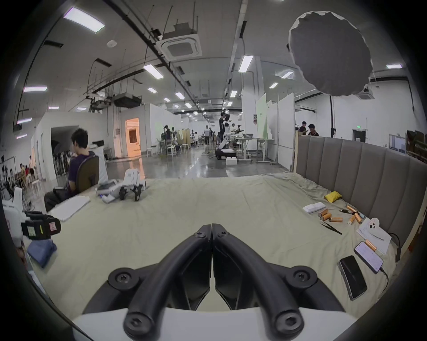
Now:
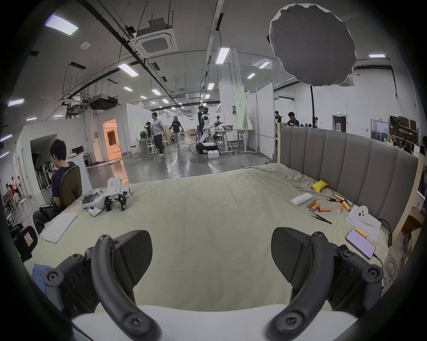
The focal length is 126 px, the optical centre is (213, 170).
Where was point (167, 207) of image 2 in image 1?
[180, 202]
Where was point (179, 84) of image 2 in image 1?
[203, 89]
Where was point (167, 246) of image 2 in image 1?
[173, 236]
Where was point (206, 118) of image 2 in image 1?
[227, 124]
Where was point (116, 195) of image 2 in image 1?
[132, 186]
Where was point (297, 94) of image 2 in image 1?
[318, 106]
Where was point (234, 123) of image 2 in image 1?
[254, 132]
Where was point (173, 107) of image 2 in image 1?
[195, 112]
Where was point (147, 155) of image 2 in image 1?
[166, 156]
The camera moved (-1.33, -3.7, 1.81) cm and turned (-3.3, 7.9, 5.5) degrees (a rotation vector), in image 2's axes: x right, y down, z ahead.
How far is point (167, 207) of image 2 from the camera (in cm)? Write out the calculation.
In image 1: (180, 202)
Lens distortion: small
Without the rotation = (180, 202) rotated by (3.3, -7.9, -5.5) degrees = (164, 200)
Shift in y = 200 - 207 = -7 px, too small to triangulate
Depth by eye ≈ 62.2 cm
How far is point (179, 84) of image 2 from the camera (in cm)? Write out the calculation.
In image 1: (203, 89)
Lens distortion: too large to triangulate
Depth by eye ≈ 634.1 cm
